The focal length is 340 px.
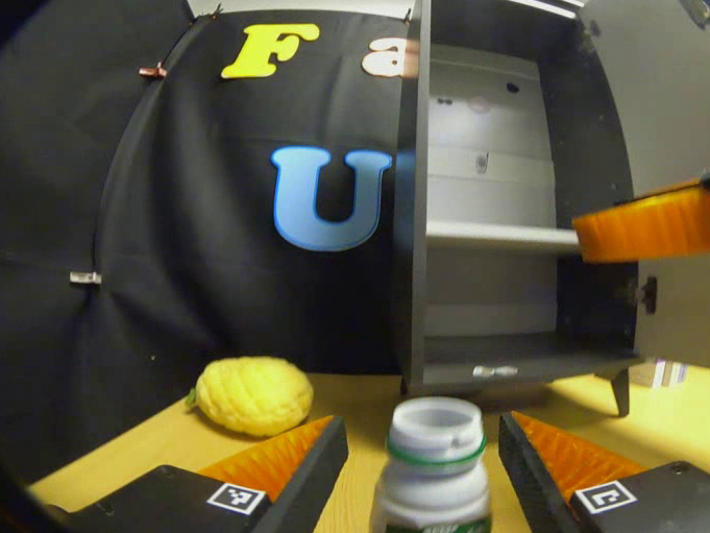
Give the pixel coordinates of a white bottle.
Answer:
[432,508]

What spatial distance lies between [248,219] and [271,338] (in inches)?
13.55

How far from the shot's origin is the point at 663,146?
30.3 cm

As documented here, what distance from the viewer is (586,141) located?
0.516m

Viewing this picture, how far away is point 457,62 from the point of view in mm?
688

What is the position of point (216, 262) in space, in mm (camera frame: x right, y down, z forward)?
(-359, -11, 809)

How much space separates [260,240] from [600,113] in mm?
842

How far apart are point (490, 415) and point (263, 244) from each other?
672 mm

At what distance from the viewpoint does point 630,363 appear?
13.16 inches

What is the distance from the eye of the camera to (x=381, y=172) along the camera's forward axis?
83.2cm

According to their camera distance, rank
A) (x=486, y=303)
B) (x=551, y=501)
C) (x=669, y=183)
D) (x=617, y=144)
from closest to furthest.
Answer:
(x=551, y=501), (x=669, y=183), (x=617, y=144), (x=486, y=303)

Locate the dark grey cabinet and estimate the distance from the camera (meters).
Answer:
[486,195], 0.691 meters

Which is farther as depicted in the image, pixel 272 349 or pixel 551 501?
pixel 272 349

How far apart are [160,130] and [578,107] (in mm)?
1113

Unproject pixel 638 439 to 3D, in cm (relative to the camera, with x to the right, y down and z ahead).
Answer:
(39.0, 29.8, 28.8)

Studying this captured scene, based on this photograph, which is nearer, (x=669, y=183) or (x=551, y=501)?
(x=551, y=501)

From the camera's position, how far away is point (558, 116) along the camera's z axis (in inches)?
24.04

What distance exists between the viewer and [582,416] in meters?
0.415

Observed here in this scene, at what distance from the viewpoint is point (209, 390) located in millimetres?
471

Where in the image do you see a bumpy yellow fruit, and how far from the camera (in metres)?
[253,394], 0.439 metres
